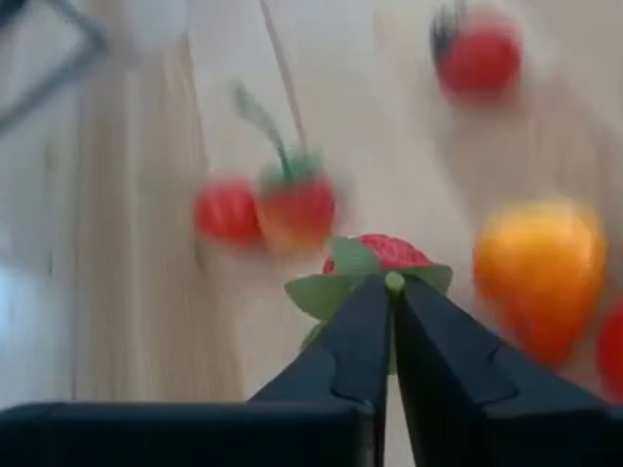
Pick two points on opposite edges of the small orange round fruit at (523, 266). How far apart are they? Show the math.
True span ≈ 2.8 cm
Edge pixels: (476, 245), (596, 300)
Apparent span = √((596 − 476)² + (300 − 245)²) = 132 px
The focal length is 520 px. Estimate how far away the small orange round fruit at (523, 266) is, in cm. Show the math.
Depth = focal length × true span ÷ apparent span = 520 × 2.8 ÷ 132 = 11.0 cm
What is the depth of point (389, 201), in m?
0.17
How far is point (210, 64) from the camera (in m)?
0.25
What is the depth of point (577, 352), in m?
0.12
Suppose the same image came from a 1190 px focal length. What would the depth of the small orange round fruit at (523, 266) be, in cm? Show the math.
Depth = focal length × true span ÷ apparent span = 1190 × 2.8 ÷ 132 = 25.2 cm
